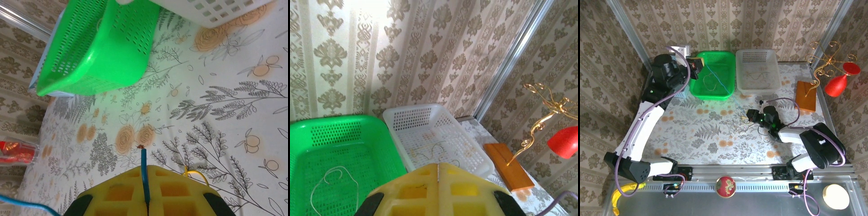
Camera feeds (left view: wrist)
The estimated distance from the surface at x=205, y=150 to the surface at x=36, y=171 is 510 mm.
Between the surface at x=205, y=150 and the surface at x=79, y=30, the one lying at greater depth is the surface at x=79, y=30.
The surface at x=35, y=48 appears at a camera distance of 703 mm.
